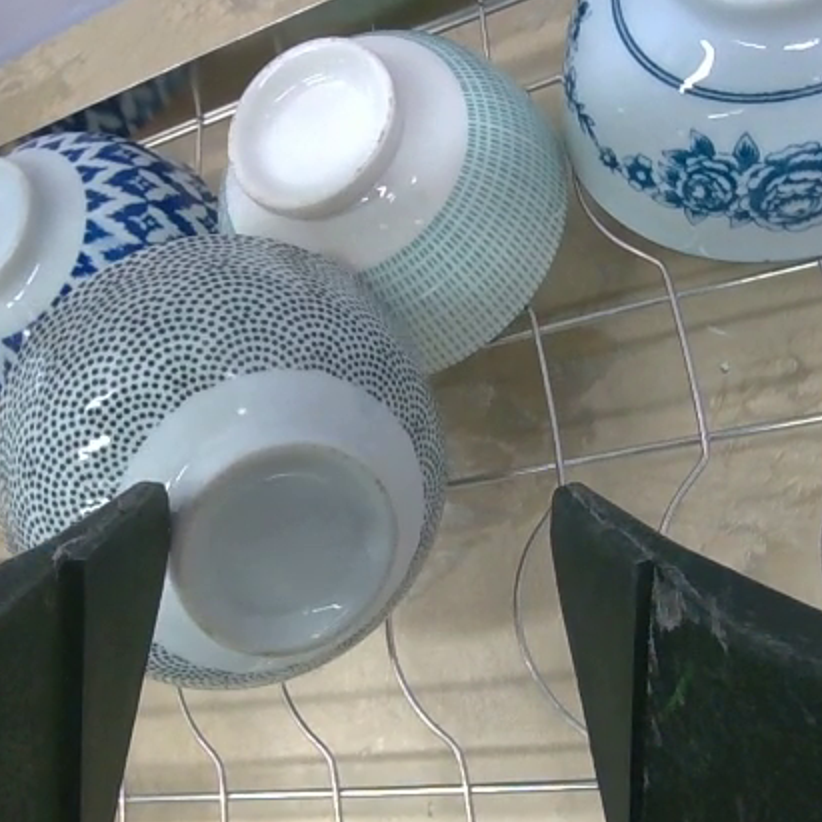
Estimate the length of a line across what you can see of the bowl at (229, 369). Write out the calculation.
Physical size ≈ 9.9 cm
Opposite edges: (59, 308), (397, 599)
Apparent size = √((397 − 59)² + (599 − 308)²) = 446 px
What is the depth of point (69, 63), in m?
0.43
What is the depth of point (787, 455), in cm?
23.7
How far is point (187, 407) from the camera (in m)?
0.15
